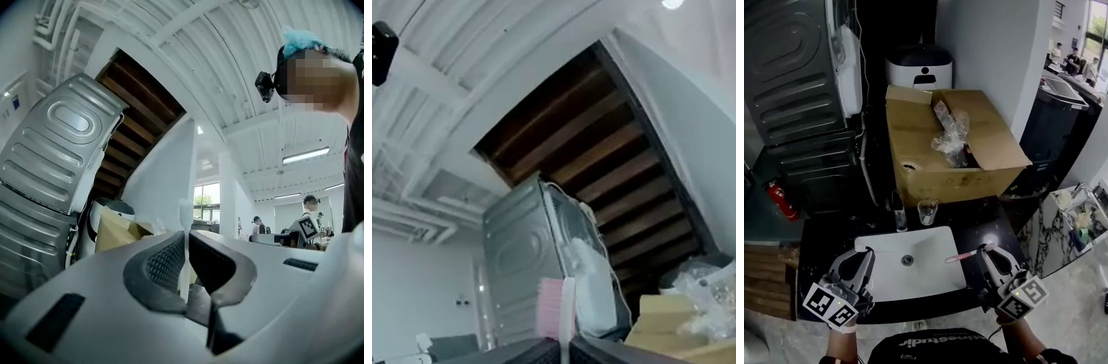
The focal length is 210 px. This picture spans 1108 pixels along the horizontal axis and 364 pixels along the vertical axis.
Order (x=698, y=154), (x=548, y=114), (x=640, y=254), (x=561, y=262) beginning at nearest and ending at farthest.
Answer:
1. (x=561, y=262)
2. (x=698, y=154)
3. (x=548, y=114)
4. (x=640, y=254)

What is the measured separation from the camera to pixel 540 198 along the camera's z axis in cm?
104.1

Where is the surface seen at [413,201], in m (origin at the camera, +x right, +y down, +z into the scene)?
(-1.318, 0.139, 1.844)

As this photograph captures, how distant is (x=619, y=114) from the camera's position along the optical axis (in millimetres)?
1628

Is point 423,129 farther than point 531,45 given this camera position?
Yes

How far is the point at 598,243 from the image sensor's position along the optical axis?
1161 mm

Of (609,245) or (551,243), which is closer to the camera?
(551,243)

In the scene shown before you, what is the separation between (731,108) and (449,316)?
277.8 cm

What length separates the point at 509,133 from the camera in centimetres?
179.5

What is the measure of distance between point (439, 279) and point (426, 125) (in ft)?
5.357

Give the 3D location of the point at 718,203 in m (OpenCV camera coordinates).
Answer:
(1.074, 0.097, 1.172)

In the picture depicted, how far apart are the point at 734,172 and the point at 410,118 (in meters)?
2.149

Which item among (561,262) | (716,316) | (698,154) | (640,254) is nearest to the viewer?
(716,316)

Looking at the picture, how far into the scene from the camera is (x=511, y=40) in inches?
54.85

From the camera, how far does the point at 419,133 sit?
5.621ft

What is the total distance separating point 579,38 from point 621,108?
23.16 inches

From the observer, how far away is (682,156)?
1593mm

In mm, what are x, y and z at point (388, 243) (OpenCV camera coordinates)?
(-1798, 568, 1947)

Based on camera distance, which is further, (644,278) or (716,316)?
(644,278)

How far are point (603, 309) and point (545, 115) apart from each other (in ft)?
4.644

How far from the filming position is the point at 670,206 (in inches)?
73.00

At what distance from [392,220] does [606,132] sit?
2158mm

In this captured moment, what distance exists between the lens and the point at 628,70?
1.548 metres
